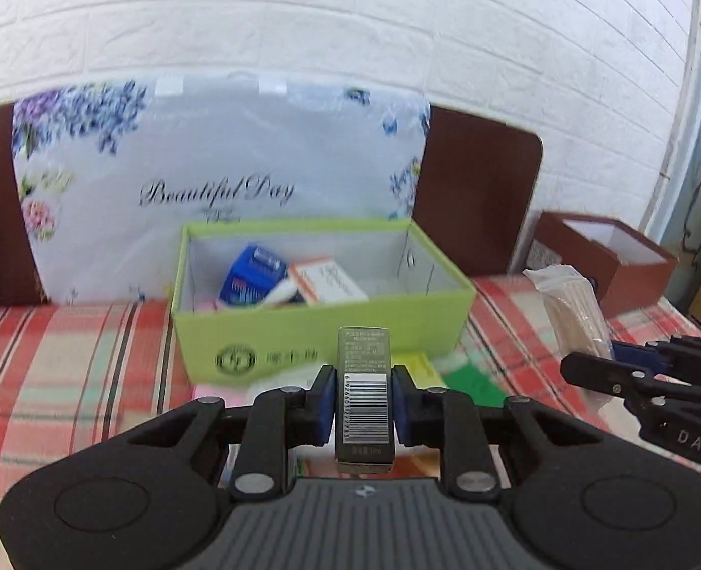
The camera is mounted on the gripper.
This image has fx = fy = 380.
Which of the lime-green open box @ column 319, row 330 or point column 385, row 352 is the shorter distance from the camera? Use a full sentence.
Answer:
Looking at the lime-green open box @ column 319, row 330 and point column 385, row 352, what sits nearer the lens is point column 385, row 352.
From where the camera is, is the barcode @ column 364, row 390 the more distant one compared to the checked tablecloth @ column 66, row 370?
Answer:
No
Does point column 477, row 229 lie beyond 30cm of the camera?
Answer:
Yes
